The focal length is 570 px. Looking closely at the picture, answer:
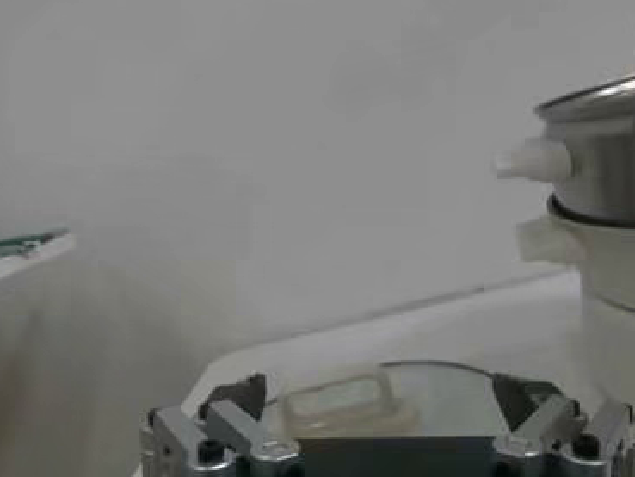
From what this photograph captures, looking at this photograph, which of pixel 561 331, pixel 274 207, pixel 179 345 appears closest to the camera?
pixel 561 331

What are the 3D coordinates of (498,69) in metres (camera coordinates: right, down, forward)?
(0.213, -0.198, 0.657)

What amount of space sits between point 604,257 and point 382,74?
15.99 inches

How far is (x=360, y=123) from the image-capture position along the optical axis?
2.271ft

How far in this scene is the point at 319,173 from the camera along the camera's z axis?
71.2 cm

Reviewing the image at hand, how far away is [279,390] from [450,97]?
39.0cm

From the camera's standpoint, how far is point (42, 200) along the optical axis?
2.525 ft

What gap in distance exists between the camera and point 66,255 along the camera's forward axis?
78.0 cm

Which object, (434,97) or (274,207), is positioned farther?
(274,207)

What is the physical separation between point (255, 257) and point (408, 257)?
19.9 cm

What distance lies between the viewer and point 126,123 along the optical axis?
2.404 feet

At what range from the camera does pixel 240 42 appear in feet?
2.274

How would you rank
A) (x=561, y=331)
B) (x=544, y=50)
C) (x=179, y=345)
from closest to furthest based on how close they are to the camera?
1. (x=561, y=331)
2. (x=544, y=50)
3. (x=179, y=345)

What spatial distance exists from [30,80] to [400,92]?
467mm

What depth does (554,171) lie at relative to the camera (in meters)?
0.357

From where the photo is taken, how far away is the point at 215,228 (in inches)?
29.32

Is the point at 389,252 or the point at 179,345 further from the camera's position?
the point at 179,345

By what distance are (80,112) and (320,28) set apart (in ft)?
1.064

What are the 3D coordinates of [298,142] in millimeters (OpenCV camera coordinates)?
(-22, -119, 708)

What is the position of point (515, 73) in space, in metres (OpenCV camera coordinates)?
(0.233, -0.194, 0.655)

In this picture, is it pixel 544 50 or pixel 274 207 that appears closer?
pixel 544 50

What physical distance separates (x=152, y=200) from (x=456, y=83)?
41.1cm

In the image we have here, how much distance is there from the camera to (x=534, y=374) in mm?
477
